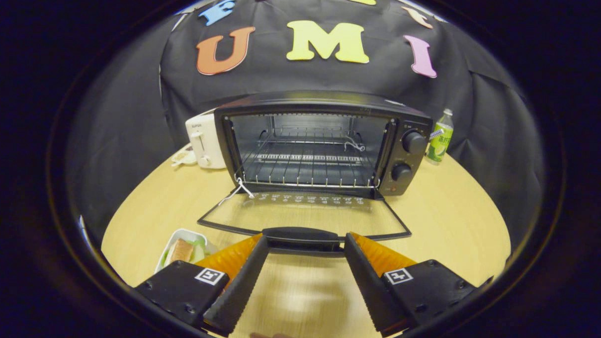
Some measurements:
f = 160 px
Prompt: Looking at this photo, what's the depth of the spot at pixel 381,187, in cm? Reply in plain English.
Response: The spot at pixel 381,187 appears at a camera distance of 25.7 centimeters.

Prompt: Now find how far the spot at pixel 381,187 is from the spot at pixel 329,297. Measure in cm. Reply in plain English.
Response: As the crow flies, the spot at pixel 329,297 to the spot at pixel 381,187 is 21.6 centimeters.

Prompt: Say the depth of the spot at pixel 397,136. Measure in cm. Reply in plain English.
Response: Seen from the camera, the spot at pixel 397,136 lies at a depth of 19.7 centimeters.

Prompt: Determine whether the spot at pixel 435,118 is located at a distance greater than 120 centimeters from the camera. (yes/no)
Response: no

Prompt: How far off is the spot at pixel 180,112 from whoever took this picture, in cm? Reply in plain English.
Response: The z-distance from the camera to the spot at pixel 180,112 is 63.7 centimeters.

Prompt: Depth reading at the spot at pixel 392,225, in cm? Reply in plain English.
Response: The camera's distance to the spot at pixel 392,225 comes out to 22.8 centimeters.

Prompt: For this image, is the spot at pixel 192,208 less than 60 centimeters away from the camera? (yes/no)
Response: yes

